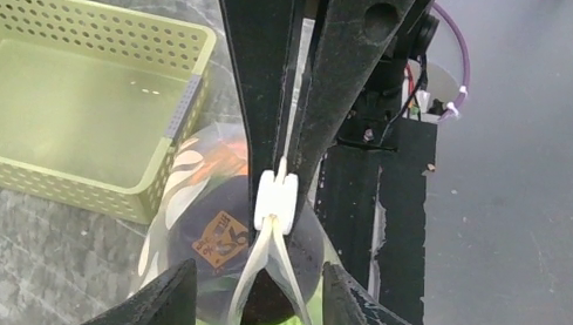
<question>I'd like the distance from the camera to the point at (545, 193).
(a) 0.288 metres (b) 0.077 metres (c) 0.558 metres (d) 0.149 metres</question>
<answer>(c) 0.558 metres</answer>
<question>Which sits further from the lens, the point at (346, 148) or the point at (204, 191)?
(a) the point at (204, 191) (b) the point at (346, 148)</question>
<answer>(b) the point at (346, 148)</answer>
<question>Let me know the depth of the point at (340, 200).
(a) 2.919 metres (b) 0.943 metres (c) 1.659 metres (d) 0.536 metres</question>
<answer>(d) 0.536 metres</answer>
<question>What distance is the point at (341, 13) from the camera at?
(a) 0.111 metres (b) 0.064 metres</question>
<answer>(a) 0.111 metres</answer>
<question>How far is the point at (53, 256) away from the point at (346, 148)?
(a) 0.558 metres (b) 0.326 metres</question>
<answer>(b) 0.326 metres</answer>
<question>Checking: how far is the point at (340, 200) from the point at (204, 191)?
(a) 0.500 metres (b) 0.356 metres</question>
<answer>(b) 0.356 metres</answer>
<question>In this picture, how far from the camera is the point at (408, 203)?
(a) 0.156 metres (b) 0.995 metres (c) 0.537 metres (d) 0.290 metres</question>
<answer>(c) 0.537 metres</answer>
